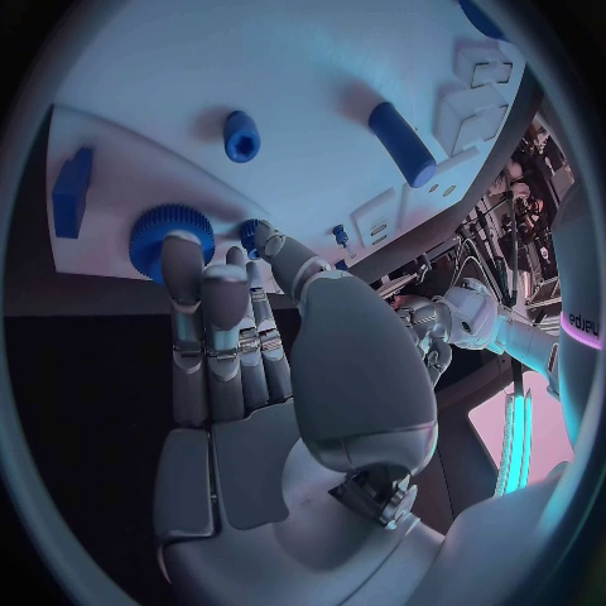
sensor-to-point (264, 191) distance - 4.0 in
viewer distance to point (397, 217) - 7.5 in
point (293, 147) distance to camera - 3.1 in
point (270, 123) vs point (429, 201) nearer camera - Point (270, 123)
lens-to-point (246, 125) distance - 1.8 in
point (163, 186) depth value - 2.5 in
